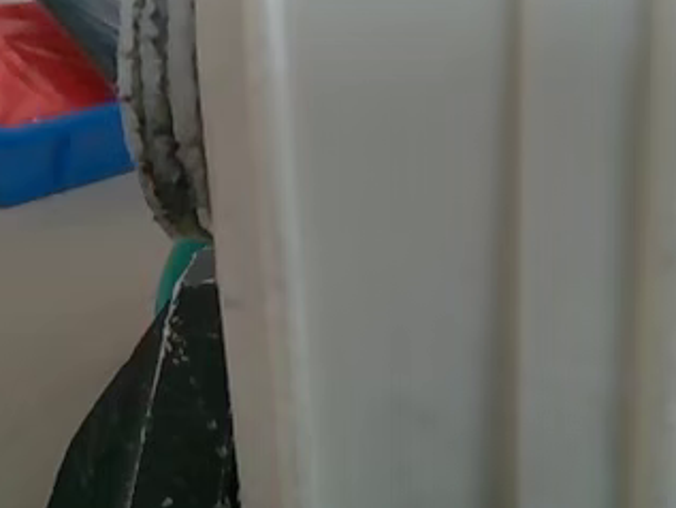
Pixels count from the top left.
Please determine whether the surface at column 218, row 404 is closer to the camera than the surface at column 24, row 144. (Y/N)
Y
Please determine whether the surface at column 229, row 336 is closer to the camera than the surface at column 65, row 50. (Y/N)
Y
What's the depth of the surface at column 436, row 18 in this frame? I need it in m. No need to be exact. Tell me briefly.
Maybe 0.06 m.
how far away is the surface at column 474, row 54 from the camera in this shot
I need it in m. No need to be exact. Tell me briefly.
Roughly 0.06 m from the viewpoint.
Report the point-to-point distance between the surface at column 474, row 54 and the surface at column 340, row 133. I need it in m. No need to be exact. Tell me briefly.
The distance is about 0.01 m.
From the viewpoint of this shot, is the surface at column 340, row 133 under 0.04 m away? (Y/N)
N
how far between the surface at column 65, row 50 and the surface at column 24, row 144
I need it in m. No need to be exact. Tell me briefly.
Roughly 0.13 m.
